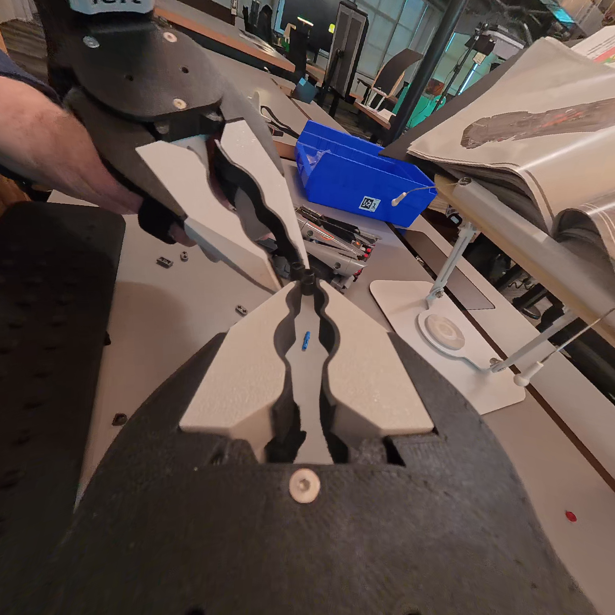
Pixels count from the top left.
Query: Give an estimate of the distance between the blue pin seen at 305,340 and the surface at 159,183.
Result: 204 mm
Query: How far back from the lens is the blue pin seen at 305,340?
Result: 292 mm
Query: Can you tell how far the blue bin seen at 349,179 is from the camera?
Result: 515 mm
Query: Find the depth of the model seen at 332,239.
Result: 332 mm
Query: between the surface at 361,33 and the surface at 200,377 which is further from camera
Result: the surface at 361,33
